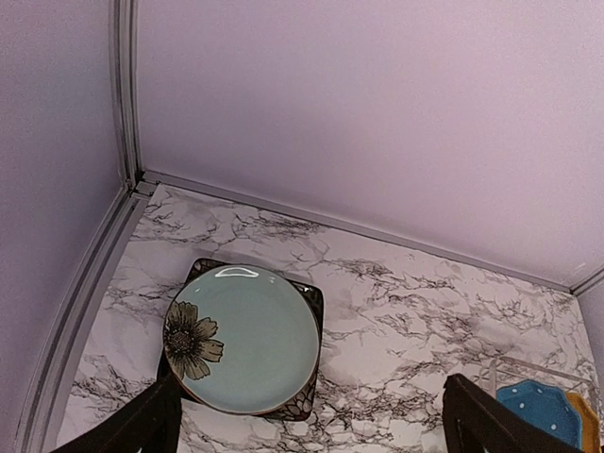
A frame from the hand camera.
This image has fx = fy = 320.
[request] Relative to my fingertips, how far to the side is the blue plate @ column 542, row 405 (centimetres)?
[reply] Close to 30.7 centimetres right.
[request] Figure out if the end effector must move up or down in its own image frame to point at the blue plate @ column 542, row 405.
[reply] Direction: down.
